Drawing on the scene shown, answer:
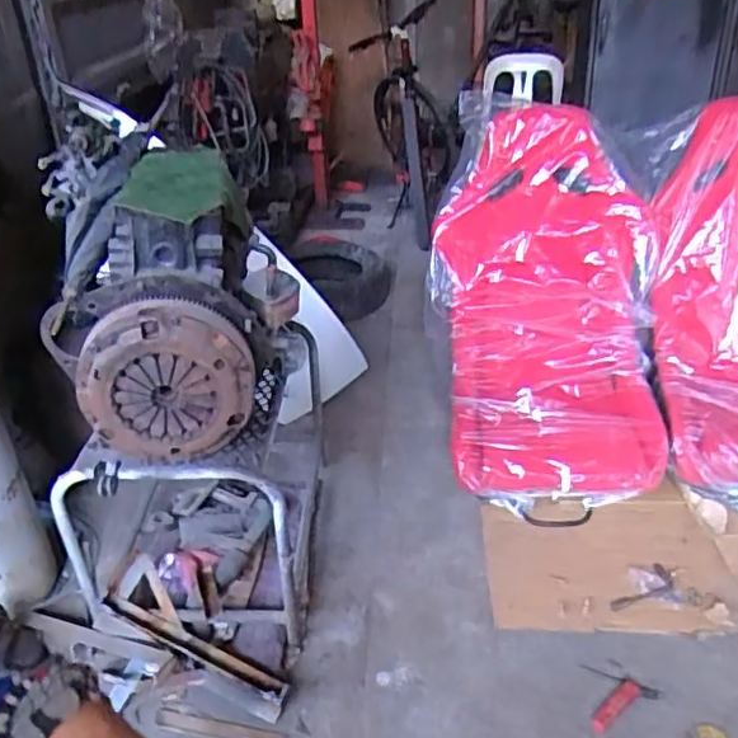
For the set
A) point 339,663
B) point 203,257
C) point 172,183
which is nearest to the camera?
point 203,257

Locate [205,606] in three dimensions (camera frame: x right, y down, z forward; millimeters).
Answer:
(-360, 520, 1570)

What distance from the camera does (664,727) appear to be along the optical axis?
4.627 ft

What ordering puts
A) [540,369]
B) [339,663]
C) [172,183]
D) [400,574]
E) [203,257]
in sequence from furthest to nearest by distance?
[540,369]
[400,574]
[339,663]
[172,183]
[203,257]

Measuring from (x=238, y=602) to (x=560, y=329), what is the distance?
1141mm

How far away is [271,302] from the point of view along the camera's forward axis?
131.1 cm

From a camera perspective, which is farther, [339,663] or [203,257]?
[339,663]

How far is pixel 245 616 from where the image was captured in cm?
159.8

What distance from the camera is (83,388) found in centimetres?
121.6

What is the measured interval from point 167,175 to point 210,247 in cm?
26.8

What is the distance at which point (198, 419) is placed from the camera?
127.4cm

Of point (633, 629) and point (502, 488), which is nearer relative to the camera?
point (633, 629)

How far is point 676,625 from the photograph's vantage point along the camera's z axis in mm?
1621

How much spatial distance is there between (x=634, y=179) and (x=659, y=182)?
0.218ft

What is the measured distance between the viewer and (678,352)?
203.6cm

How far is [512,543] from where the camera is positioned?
187.7 cm

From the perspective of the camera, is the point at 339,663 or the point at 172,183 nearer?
the point at 172,183

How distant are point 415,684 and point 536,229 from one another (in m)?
1.212

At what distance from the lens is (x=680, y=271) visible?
78.27 inches

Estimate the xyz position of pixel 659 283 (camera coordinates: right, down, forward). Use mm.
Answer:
(782, -229, 1998)

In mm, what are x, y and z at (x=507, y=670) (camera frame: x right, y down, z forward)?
(292, 637, 1537)

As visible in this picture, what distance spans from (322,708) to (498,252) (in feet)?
4.120

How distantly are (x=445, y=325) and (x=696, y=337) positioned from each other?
682 millimetres
